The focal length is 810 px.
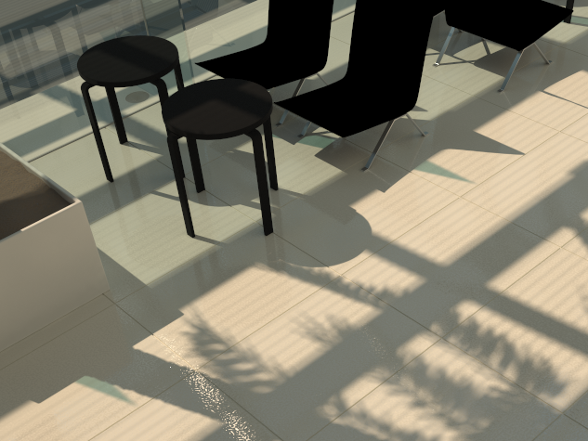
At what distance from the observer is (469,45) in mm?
7470

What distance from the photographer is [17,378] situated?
4542 mm

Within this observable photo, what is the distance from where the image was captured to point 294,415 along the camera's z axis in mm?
4152

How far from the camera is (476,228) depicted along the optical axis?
17.5ft

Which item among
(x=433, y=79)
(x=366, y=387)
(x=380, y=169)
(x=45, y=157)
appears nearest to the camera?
(x=366, y=387)

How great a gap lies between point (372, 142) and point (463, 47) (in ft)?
5.54

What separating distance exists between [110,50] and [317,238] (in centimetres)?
197

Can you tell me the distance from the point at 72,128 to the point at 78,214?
1989 millimetres

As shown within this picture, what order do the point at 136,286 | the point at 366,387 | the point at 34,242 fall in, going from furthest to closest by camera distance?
1. the point at 136,286
2. the point at 34,242
3. the point at 366,387

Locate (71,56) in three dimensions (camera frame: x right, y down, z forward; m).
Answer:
(-1.61, -1.15, 6.37)

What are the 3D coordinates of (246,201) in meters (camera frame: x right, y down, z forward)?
(-0.33, -0.12, 5.79)

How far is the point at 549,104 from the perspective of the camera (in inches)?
258

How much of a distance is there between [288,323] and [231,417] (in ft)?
2.52

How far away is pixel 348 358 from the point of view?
4.46 metres

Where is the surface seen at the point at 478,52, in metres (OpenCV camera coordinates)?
(1.58, -1.40, 7.34)

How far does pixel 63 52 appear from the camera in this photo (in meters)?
6.32

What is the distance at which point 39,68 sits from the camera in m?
6.23

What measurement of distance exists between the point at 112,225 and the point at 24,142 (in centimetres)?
116

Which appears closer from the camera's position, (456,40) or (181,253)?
(181,253)

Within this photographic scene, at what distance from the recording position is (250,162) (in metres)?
6.20

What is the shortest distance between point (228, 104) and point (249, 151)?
3.52 feet

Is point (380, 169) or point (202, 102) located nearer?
point (202, 102)

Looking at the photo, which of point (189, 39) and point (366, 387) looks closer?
point (366, 387)
